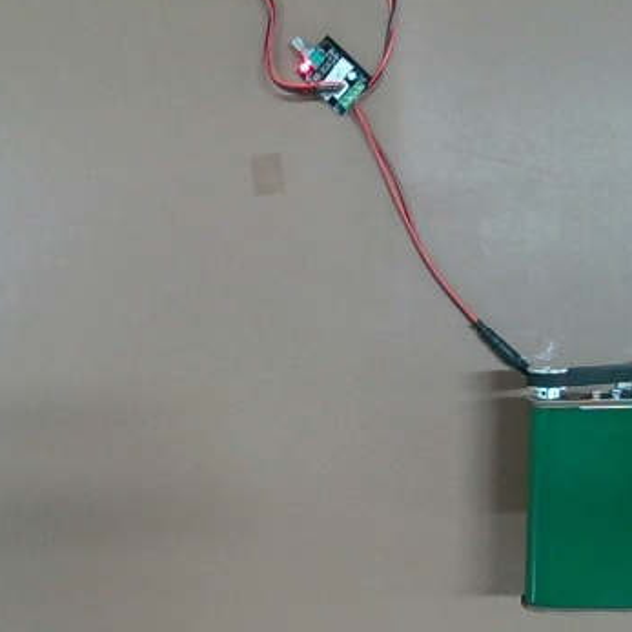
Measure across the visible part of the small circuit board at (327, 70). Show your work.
Real size: about 6.5 cm
Edges: (295, 39), (357, 98)
Apparent size = sqrt((357 - 295)^2 + (98 - 39)^2) = 86 px
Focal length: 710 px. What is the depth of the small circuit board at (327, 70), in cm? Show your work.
Depth = focal length * real size / apparent size = 710 * 6.5 / 86 = 53.7 cm
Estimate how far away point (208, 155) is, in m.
0.55
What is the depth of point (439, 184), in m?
0.54
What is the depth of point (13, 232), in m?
0.57
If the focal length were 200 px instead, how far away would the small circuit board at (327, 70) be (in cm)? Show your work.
Depth = focal length * real size / apparent size = 200 * 6.5 / 86 = 15.1 cm
